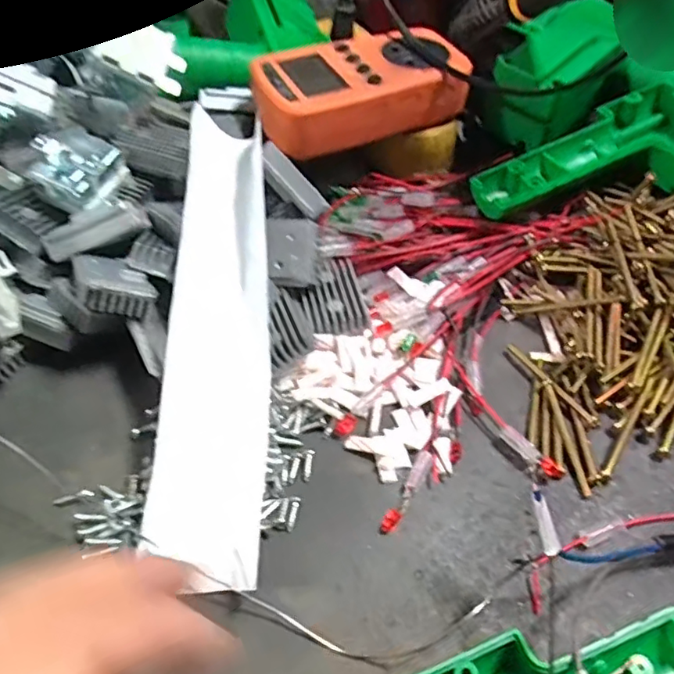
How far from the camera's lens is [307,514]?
23.7 centimetres

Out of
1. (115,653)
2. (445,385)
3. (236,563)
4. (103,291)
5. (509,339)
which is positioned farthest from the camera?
(509,339)

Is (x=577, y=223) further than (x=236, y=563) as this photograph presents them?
Yes

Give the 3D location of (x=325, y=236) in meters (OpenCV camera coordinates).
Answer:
(-0.007, -0.058, 0.326)

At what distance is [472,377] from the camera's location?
10.93 inches

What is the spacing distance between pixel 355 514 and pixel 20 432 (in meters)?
0.156

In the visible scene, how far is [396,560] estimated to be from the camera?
0.229m

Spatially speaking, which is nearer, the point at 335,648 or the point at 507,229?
the point at 335,648

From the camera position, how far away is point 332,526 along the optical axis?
0.768ft

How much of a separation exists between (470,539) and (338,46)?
0.292 meters

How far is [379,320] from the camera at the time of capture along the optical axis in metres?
0.292

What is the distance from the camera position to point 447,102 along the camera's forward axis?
34.7cm

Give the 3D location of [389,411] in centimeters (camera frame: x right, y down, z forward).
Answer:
(2.5, 3.6, 27.0)

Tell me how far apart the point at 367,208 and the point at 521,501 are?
190 mm

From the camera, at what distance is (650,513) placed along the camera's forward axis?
24.0 cm

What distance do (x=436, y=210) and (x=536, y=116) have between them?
3.63 inches

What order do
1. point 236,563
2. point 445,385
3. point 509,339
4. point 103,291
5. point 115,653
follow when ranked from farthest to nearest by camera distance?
point 509,339 > point 445,385 > point 103,291 > point 236,563 > point 115,653

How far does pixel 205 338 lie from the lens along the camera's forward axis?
23.6 centimetres

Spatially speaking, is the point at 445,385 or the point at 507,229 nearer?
the point at 445,385

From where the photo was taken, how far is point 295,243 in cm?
28.5

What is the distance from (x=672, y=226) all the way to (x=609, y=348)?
0.083 meters

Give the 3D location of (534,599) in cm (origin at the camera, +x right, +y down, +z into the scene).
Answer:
(7.7, 10.2, 21.9)

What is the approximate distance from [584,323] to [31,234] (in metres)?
0.276
